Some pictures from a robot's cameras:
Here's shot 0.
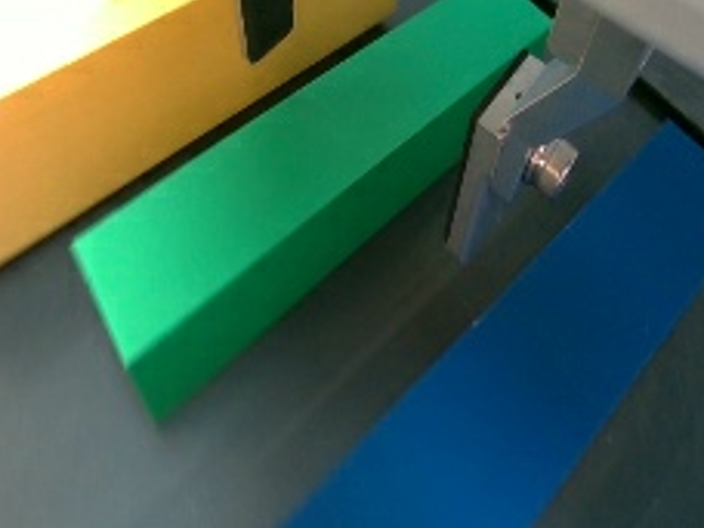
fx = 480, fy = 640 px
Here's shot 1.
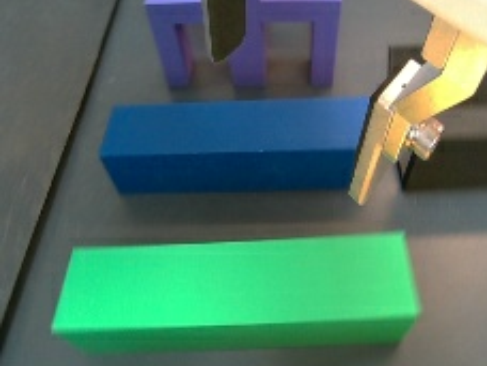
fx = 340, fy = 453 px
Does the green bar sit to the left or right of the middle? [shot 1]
right
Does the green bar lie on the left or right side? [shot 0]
left
